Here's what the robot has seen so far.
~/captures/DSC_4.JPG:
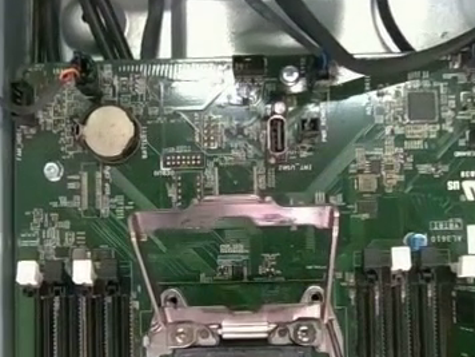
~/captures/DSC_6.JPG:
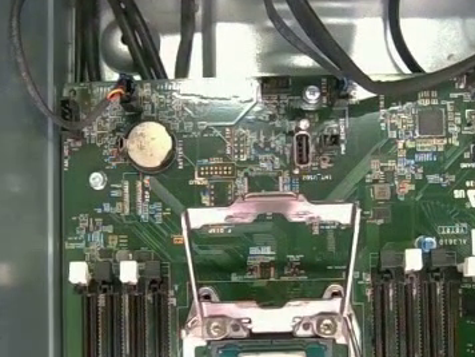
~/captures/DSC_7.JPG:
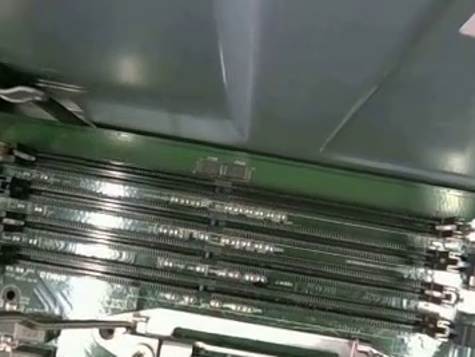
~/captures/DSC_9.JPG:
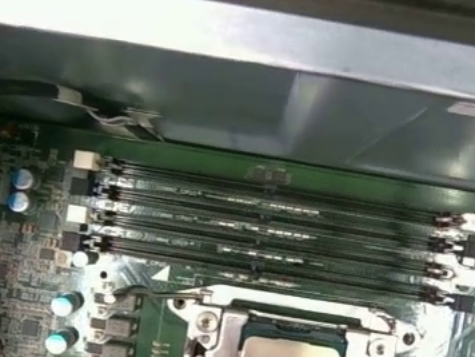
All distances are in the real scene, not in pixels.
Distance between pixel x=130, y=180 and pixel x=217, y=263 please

48 millimetres.

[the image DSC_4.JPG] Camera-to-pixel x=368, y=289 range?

198 millimetres.

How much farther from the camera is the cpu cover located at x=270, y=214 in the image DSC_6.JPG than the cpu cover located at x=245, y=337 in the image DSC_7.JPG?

66 millimetres.

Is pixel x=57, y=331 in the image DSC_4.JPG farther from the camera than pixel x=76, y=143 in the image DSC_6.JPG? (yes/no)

No.

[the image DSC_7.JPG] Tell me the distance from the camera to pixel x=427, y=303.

160 millimetres.

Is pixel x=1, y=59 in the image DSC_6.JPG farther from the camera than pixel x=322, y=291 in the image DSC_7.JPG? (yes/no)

Yes.

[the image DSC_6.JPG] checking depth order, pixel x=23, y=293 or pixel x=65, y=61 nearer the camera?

Pixel x=23, y=293.

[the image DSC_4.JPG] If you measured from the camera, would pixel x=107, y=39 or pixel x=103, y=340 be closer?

Pixel x=103, y=340.

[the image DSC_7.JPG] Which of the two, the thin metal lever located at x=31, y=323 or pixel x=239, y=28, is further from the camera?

The thin metal lever located at x=31, y=323.

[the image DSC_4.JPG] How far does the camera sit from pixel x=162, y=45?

236 millimetres.

